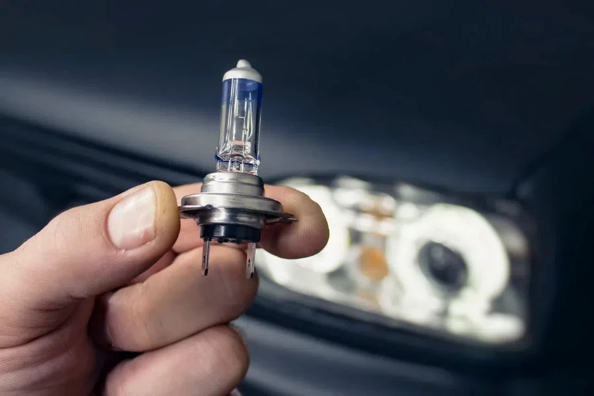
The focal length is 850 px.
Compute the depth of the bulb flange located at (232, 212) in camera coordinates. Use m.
0.220
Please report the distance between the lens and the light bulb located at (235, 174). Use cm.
22.7
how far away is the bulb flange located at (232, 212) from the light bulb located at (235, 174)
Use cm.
1.2
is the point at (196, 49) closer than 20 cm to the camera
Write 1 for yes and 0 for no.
0
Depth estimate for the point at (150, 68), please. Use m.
0.315
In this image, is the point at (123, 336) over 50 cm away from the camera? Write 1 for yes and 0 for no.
0
